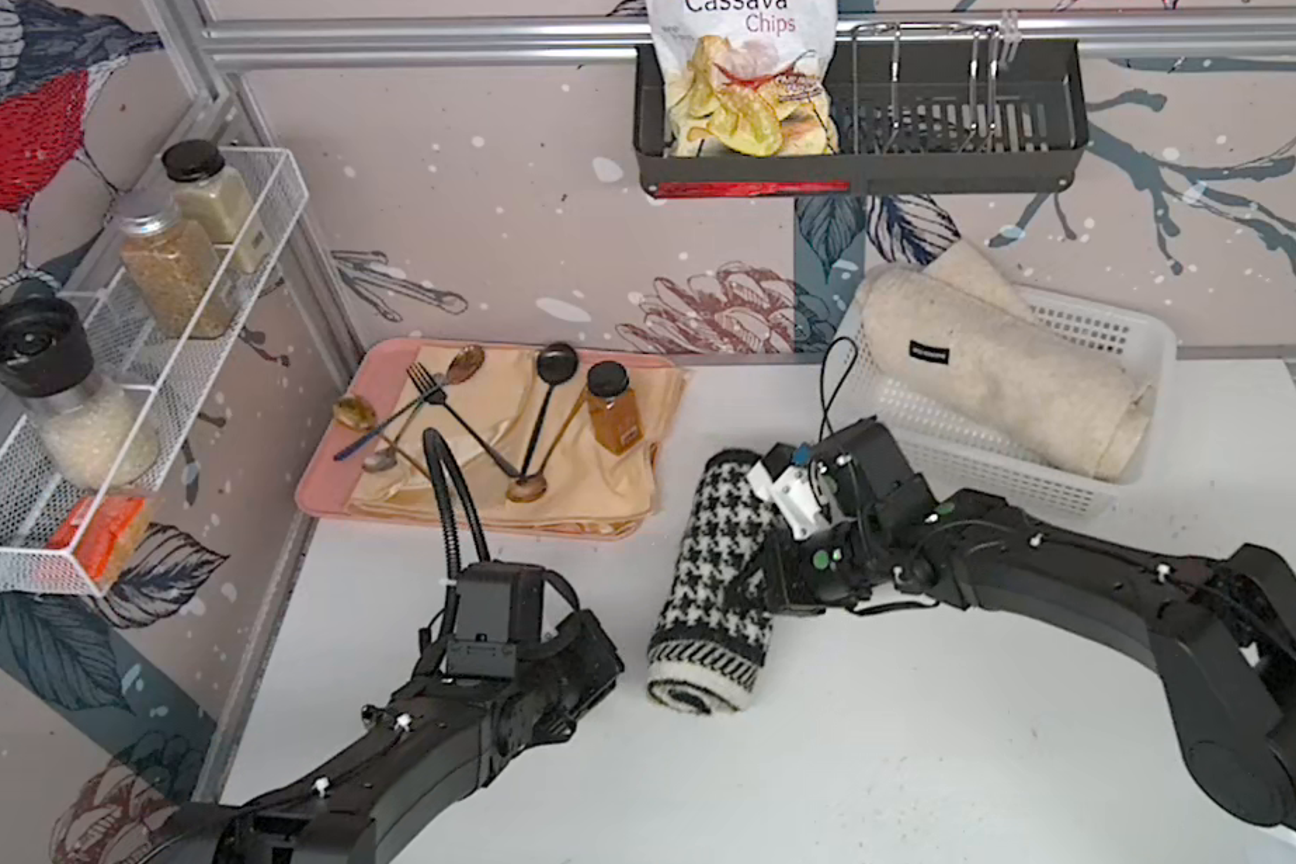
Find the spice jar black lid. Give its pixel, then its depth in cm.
(207, 194), 82.1 cm
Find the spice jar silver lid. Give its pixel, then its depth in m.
(174, 267), 0.763 m
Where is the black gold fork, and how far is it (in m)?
(423, 382), 1.202 m
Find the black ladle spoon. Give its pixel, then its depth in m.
(558, 364), 1.216 m
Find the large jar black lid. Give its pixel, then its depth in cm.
(37, 349), 64.7 cm
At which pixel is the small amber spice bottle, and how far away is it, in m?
(615, 424), 1.099 m
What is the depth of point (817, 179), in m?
0.920
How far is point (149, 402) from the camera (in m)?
0.715
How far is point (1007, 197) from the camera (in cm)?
114.9
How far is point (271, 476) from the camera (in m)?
1.132
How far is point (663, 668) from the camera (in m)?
0.850
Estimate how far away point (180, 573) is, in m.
0.942
